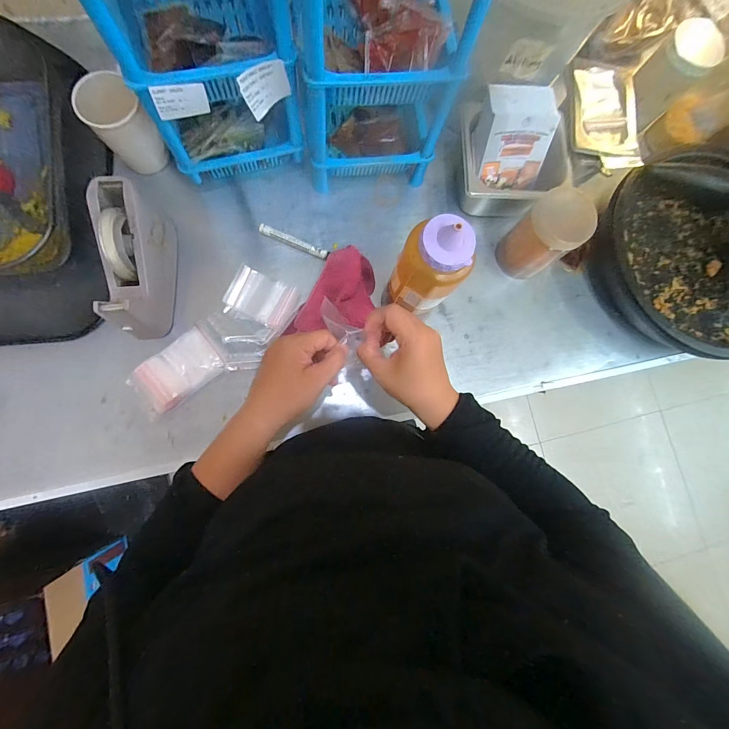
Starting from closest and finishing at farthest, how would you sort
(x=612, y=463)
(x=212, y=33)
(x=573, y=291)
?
(x=212, y=33), (x=573, y=291), (x=612, y=463)

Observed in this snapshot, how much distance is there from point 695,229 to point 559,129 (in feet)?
1.042

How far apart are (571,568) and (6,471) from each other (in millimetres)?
713

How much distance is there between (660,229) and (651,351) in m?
0.216

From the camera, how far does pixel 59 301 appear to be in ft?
1.707

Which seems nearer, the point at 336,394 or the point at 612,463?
the point at 336,394

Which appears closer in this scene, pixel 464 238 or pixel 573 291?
pixel 464 238

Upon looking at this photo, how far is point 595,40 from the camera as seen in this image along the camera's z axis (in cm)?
62.9

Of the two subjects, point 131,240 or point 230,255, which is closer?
point 131,240

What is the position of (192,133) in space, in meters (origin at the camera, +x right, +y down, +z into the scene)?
(-0.275, -0.370, 0.537)

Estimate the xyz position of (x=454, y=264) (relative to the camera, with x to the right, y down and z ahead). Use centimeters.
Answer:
(9.7, -10.8, 36.2)

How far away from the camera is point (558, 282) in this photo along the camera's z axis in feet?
1.996

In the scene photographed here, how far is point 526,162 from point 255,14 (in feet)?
1.485

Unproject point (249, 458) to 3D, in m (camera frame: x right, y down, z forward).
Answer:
(-0.112, 0.092, 0.326)

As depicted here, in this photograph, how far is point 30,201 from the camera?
0.511 m

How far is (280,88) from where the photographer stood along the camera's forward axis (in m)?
0.419

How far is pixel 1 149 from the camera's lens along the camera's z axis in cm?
52.6

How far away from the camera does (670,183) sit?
58.4 centimetres

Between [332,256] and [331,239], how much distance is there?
0.065 meters

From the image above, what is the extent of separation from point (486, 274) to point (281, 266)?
1.190 feet

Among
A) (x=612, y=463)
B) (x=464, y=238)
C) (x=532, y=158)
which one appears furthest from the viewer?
(x=612, y=463)

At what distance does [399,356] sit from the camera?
338 millimetres

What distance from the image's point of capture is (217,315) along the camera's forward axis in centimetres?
53.4
